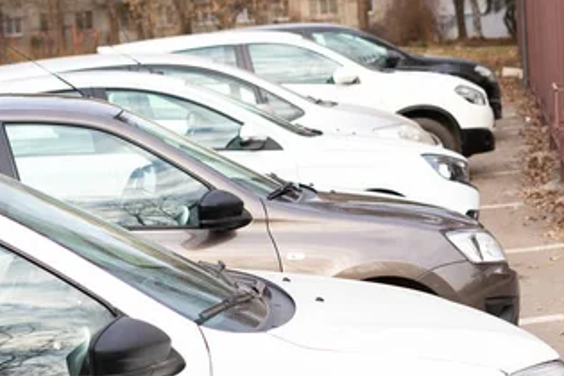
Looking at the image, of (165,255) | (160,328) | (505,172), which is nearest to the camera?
(160,328)

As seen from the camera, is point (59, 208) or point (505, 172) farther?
point (505, 172)

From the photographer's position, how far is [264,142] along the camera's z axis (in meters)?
10.1

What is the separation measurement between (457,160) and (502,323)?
19.3ft

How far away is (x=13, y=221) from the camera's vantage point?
177 inches

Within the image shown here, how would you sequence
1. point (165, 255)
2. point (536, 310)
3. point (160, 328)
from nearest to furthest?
point (160, 328) → point (165, 255) → point (536, 310)

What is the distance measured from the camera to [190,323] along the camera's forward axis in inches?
175

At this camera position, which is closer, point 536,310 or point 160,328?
point 160,328

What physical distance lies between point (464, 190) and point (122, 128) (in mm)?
3435

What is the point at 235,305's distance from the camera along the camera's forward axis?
4.80m

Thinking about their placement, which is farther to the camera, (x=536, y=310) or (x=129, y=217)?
(x=536, y=310)

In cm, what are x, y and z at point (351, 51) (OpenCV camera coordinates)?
(90, -177, 1999)

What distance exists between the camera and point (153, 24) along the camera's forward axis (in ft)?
199

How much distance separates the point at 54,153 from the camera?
24.9 ft

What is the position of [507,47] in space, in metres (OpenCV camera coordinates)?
(8.04, -5.01, 55.21)

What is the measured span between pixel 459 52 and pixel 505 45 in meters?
8.66

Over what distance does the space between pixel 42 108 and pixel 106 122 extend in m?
0.33

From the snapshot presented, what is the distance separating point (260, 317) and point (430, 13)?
208 feet

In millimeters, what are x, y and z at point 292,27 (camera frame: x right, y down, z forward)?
(142, -2110, 20418)

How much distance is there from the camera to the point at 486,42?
63.6 meters

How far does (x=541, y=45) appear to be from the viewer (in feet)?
70.4

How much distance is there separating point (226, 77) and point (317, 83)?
3717 mm

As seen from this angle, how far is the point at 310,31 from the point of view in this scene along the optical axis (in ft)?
66.4
